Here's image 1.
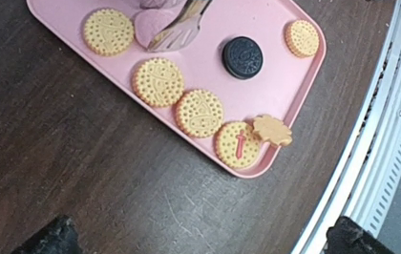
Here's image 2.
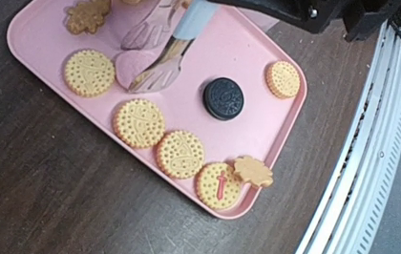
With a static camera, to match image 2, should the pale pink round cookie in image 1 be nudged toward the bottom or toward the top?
toward the bottom
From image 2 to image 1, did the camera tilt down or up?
down
